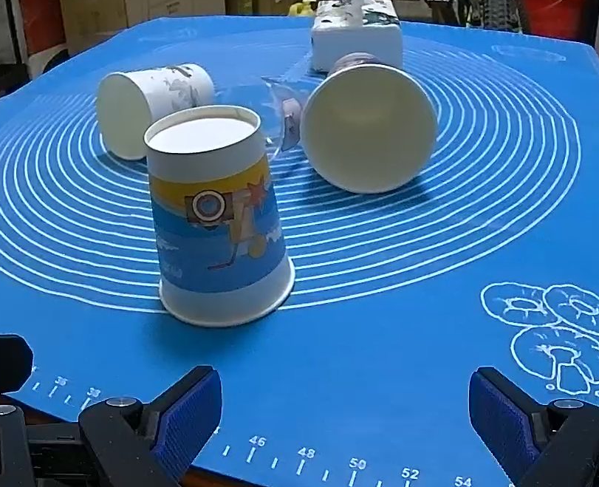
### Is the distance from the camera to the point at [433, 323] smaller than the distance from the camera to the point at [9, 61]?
yes

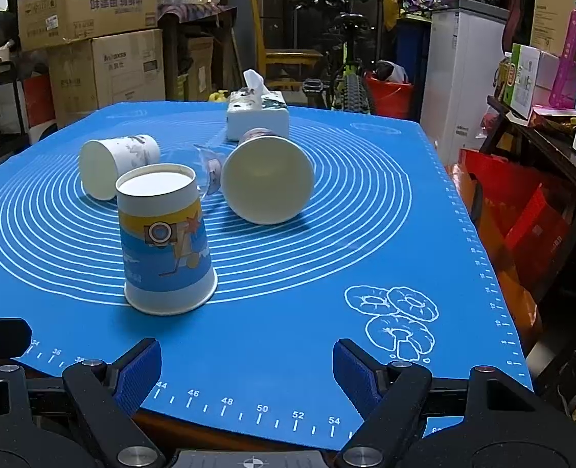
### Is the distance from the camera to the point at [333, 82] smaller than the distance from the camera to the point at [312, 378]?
no

